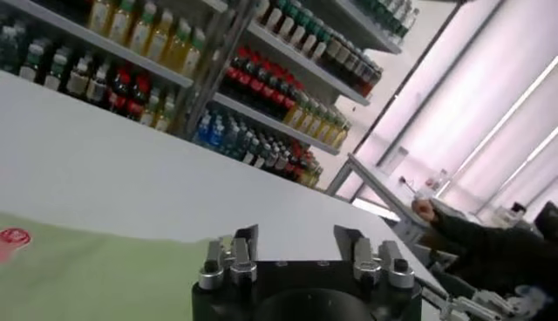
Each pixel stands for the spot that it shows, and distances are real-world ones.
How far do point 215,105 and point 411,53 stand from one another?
5.577ft

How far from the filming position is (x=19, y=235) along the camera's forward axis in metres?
0.258

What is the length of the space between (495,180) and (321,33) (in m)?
3.153

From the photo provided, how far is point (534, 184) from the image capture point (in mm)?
3286

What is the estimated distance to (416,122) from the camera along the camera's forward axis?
277.2cm

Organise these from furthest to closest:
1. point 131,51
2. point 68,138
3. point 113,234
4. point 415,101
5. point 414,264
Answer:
point 415,101, point 131,51, point 414,264, point 68,138, point 113,234

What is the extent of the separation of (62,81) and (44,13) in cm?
25.5

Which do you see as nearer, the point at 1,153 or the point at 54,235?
the point at 54,235

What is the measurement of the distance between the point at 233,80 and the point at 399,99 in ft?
5.818

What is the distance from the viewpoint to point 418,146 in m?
2.938

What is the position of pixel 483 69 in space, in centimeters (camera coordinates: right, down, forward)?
(191.6, -89.8, 267.1)

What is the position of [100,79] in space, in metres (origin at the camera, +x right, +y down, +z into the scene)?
(-0.749, -0.358, 1.196)

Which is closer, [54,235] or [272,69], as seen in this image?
[54,235]

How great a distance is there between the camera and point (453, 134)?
300.2 centimetres

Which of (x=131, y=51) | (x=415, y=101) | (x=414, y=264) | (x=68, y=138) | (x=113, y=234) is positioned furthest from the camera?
(x=415, y=101)

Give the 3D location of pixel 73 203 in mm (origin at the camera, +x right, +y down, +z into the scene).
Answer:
(-228, 43, 316)

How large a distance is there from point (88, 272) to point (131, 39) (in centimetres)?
118.0

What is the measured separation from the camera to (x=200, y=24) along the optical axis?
1.518 meters

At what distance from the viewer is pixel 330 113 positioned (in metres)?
1.701

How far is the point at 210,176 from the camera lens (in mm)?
528

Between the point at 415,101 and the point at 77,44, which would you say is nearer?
the point at 77,44

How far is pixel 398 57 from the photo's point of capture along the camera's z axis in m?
2.314

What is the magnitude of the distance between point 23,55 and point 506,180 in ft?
14.516
